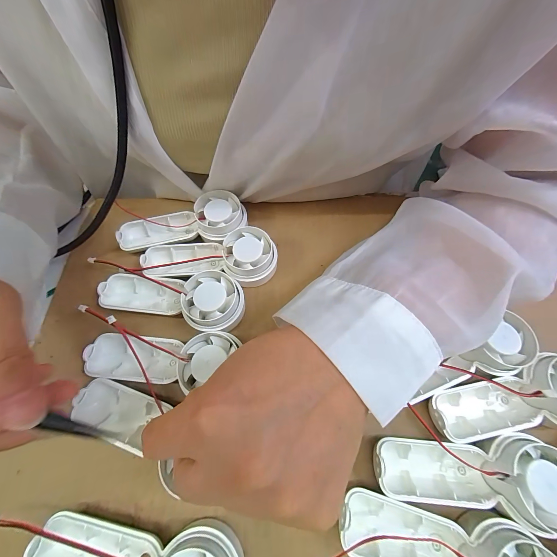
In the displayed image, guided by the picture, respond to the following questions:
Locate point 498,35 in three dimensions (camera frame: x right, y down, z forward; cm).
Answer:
(10.5, -11.5, 11.6)

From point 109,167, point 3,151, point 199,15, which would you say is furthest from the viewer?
point 109,167

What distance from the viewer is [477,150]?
180mm

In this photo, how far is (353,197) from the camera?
26.0cm

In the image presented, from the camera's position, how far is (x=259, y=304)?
0.689 ft

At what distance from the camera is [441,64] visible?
0.127 m

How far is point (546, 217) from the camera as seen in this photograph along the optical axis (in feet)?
0.499

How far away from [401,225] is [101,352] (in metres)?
0.240

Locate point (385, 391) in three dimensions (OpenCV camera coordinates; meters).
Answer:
(0.055, 0.058, 0.126)

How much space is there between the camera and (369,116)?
5.63 inches

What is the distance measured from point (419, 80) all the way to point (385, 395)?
6.65 inches

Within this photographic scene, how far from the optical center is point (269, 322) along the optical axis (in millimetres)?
202

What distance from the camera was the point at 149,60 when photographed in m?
0.136

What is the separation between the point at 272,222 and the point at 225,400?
0.179 meters

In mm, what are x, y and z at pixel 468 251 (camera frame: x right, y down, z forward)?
(116, -17, 150)

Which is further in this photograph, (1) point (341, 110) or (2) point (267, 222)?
(2) point (267, 222)

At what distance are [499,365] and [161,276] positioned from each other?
25.5 cm

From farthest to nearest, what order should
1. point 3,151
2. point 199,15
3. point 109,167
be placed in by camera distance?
point 109,167
point 3,151
point 199,15

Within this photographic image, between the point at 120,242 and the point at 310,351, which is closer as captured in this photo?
the point at 310,351

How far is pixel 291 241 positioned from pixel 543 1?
185 mm

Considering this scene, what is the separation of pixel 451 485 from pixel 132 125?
298 millimetres

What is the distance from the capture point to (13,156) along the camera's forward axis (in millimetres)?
185

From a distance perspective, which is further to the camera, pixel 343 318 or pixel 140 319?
pixel 140 319
